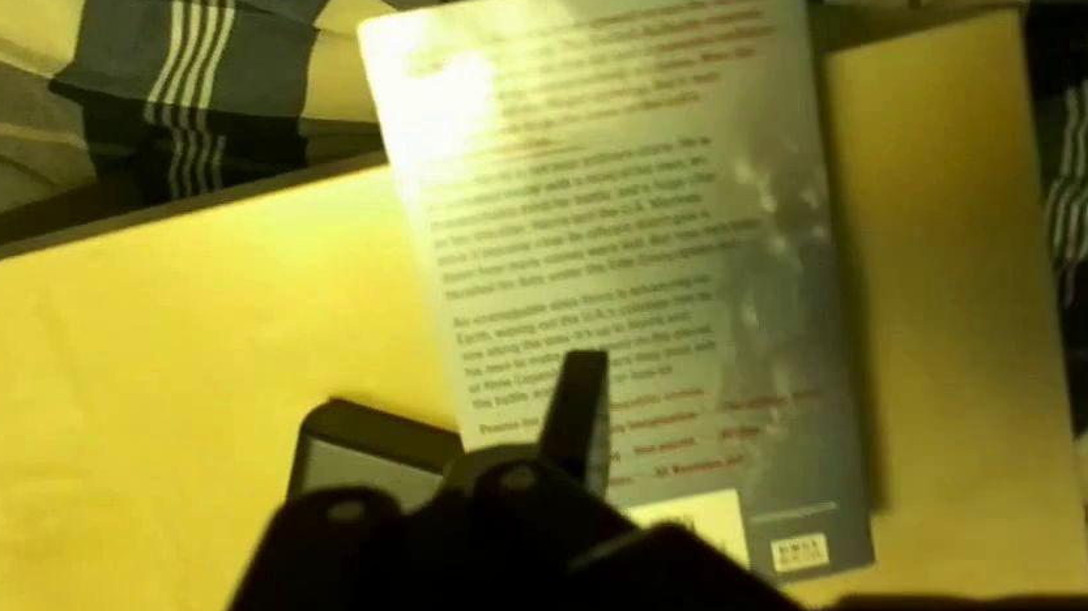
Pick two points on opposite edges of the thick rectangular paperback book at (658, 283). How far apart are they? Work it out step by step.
Physical span ≈ 10.2 cm
Opposite edges: (438, 317), (836, 256)
Span in the image = sqrt((836 - 438)^2 + (317 - 256)^2) = 403 px
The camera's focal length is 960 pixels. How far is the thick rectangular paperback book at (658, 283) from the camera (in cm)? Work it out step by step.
Distance = focal length * physical span / span in the image = 960 * 10.2 / 403 = 24.3 cm
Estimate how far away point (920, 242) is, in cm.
27.2
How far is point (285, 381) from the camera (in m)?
0.280
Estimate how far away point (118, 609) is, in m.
0.300
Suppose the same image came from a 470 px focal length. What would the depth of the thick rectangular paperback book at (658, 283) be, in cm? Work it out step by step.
Distance = focal length * physical span / span in the image = 470 * 10.2 / 403 = 11.9 cm
